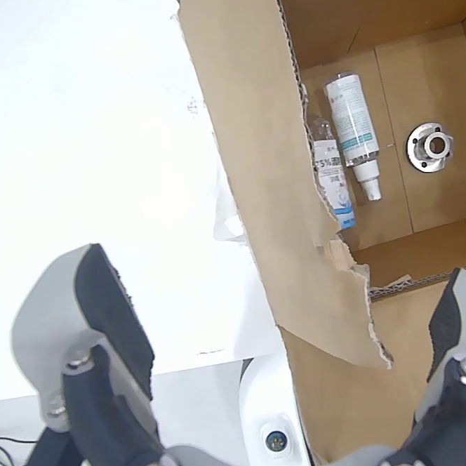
**Question:** For a two-finger grasp, how wide is the small round metal flange? Use centimeters.
**Answer:** Approximately 5.2 cm

**Question:** How far are the spray bottle at pixel (353, 128) and the small round metal flange at pixel (431, 144) from each other? Use centimeters.
**Answer:** Approximately 10.2 cm

**Question:** Depth to the small round metal flange, please. Use centimeters.
**Answer:** Approximately 38.8 cm

**Question:** Depth to the spray bottle, please. Use centimeters.
**Answer:** Approximately 36.0 cm

